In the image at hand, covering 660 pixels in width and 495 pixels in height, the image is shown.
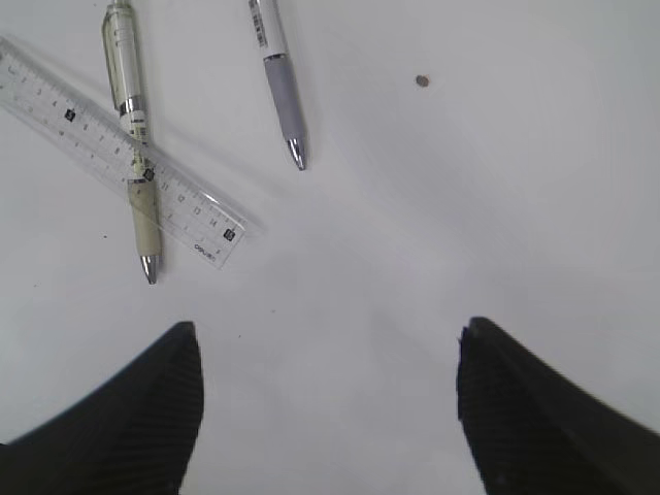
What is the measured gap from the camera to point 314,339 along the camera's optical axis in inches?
10.80

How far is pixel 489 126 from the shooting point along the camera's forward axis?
9.77 inches

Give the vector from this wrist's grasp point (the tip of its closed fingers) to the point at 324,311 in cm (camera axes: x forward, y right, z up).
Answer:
(15.0, -0.3, -2.0)

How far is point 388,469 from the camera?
0.934ft

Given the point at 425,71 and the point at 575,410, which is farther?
the point at 425,71

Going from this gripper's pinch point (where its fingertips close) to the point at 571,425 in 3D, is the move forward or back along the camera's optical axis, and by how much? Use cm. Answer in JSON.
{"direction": "back", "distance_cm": 4.6}

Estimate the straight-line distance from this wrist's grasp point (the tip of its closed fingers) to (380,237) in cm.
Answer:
14.4

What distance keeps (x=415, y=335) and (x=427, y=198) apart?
7.4 cm

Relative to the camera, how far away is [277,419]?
28.4 centimetres

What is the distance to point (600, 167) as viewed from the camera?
248 mm

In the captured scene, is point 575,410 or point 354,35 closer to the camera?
point 575,410

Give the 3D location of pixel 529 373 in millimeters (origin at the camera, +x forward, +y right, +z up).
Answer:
(91, 35, -26)

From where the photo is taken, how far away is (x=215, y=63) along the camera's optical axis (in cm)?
25.2

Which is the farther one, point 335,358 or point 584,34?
point 335,358

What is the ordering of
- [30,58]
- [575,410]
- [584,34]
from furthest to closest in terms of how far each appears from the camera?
[30,58] > [584,34] > [575,410]

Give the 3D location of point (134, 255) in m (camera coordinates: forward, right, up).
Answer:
(0.273, -0.106, -0.015)

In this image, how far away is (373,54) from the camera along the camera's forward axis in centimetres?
24.6

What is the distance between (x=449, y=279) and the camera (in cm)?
26.3

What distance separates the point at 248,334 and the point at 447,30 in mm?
186

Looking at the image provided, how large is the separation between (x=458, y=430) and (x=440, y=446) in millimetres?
13

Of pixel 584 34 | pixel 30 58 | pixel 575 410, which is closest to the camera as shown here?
pixel 575 410

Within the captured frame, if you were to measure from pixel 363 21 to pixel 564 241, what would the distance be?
14.7cm

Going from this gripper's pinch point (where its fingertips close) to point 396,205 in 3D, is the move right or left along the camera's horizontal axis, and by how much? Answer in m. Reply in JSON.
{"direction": "right", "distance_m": 0.034}

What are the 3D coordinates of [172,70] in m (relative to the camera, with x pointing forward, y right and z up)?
(0.254, -0.080, 0.079)

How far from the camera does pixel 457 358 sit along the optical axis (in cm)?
27.0

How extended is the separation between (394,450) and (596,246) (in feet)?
0.499

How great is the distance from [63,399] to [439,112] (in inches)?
10.31
